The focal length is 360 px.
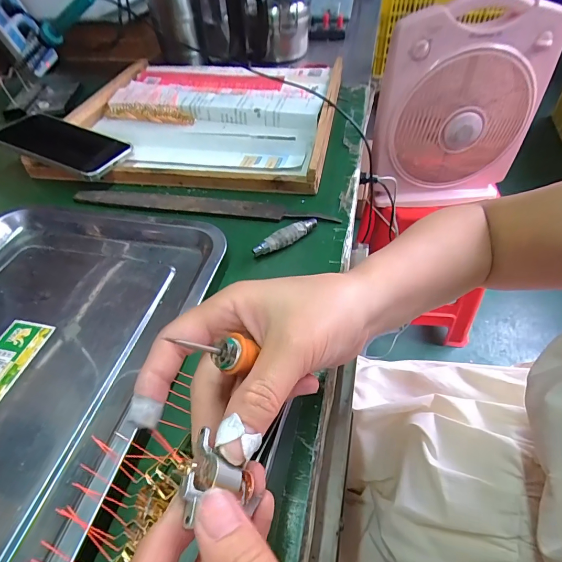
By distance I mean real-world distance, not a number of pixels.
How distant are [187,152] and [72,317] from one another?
0.27 m

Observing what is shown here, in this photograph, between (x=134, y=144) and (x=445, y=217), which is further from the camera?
(x=134, y=144)

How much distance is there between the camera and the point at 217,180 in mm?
411

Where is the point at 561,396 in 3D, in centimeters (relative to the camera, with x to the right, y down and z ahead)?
(16.3, 6.7, 20.7)

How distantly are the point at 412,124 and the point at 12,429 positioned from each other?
0.80 meters

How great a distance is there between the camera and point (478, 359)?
112.7 centimetres

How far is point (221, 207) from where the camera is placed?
383 mm

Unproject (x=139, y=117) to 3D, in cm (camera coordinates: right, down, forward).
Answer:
(-21.7, -25.2, 54.7)

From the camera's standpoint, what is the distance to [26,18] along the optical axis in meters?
0.66

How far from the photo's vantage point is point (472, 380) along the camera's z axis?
0.38m

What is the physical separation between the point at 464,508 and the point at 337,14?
3.557ft

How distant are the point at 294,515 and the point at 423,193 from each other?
32.77 inches

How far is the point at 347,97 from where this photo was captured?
0.59 meters

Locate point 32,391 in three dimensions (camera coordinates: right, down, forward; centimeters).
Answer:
(-17.7, 7.9, 25.4)

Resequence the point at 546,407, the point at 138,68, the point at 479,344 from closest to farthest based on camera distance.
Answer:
the point at 546,407 → the point at 138,68 → the point at 479,344

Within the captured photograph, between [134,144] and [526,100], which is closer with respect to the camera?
[134,144]

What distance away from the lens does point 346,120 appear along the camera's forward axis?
0.49m

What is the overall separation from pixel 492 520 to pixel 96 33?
99.3 centimetres

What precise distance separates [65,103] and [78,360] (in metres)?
0.53

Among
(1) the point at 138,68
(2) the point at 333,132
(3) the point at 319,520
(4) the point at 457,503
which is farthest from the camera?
(1) the point at 138,68

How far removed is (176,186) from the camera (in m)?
0.43

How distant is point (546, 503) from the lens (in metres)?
0.19

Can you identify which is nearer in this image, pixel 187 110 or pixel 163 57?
pixel 187 110
